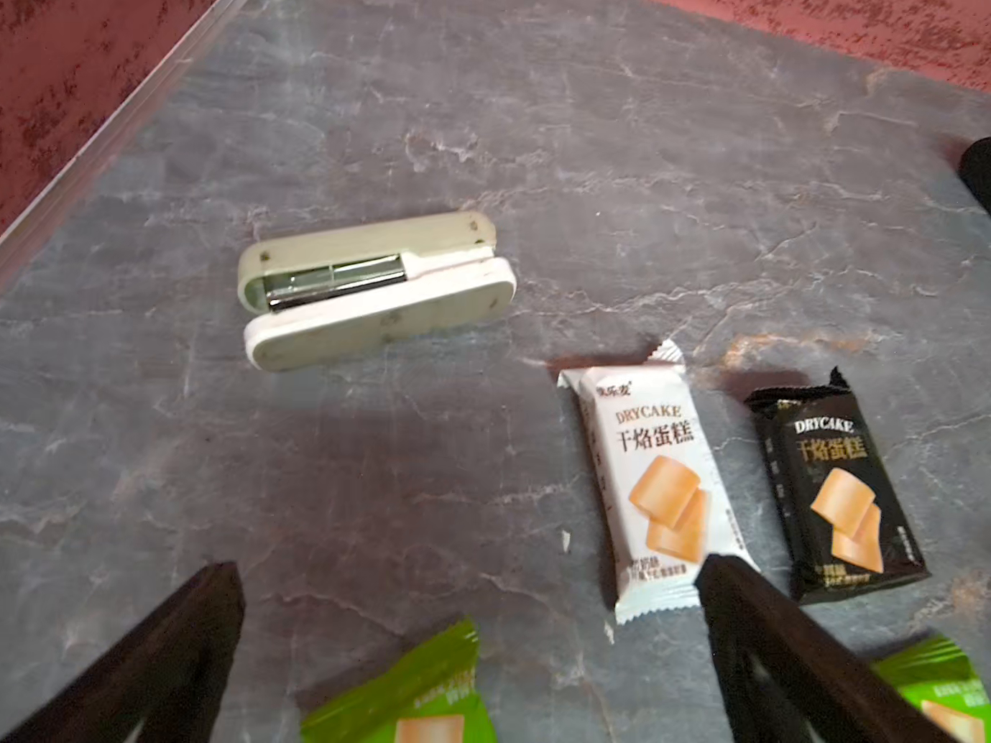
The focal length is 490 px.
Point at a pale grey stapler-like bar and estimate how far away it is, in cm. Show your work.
Location: (379, 288)
Opposite edges: (247, 309), (510, 263)
Size in the image = √((510 − 247)² + (309 − 263)²) = 267 px
Physical size ≈ 10.0 cm
Distance from the camera = focal length × physical size ÷ size in the image = 490 × 10.0 ÷ 267 = 18.4 cm
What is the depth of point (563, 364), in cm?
20.6
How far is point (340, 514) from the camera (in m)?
0.17
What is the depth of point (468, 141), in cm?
26.4
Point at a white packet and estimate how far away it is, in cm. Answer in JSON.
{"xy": [646, 478], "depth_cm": 17.2}
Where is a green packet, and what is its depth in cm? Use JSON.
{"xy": [397, 702], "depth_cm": 13.6}
